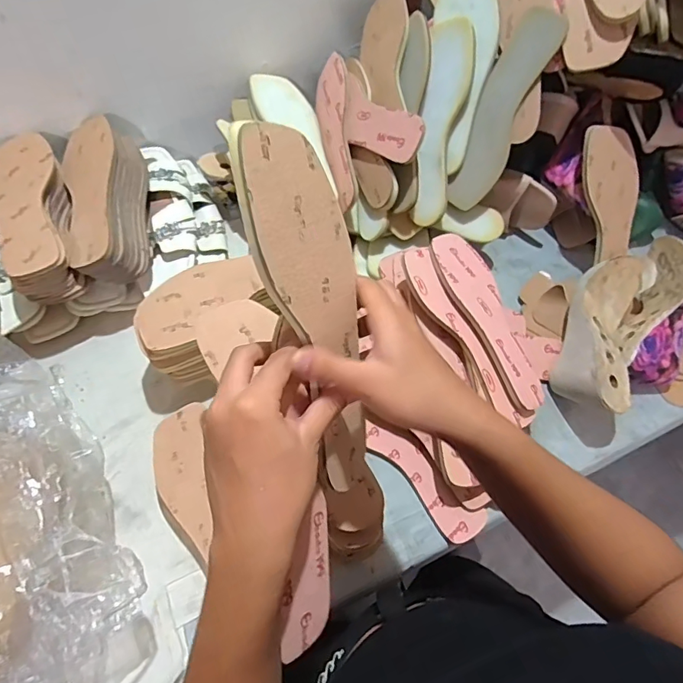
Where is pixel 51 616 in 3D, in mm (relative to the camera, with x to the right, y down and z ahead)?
(-213, 202, 346)

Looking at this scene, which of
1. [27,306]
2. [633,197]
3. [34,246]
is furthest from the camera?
[633,197]

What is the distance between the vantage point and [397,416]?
0.282 metres

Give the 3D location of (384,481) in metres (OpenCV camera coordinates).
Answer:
(0.051, 0.167, 0.556)

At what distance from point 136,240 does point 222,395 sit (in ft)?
1.363

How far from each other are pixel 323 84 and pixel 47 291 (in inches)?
18.75

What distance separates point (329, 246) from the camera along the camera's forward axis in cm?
30.8

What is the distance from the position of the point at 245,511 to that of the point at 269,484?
0.76 inches

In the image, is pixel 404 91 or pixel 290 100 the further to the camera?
pixel 290 100

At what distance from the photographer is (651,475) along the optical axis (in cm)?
133.6

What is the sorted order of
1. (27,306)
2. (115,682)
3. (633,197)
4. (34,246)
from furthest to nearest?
1. (633,197)
2. (27,306)
3. (34,246)
4. (115,682)

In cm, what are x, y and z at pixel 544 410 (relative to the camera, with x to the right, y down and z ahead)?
(26.1, 8.9, 59.9)

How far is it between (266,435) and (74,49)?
731 millimetres

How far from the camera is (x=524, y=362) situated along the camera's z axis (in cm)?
54.1

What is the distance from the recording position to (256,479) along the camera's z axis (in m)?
0.252

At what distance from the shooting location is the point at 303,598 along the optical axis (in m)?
0.318

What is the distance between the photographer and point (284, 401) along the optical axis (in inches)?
11.93

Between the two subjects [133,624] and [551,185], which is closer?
[133,624]

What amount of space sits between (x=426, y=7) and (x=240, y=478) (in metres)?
0.691

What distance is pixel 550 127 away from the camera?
69.5 cm

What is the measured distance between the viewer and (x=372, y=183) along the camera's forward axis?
63.5cm

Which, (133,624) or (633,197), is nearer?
(133,624)

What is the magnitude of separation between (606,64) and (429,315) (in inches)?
14.69
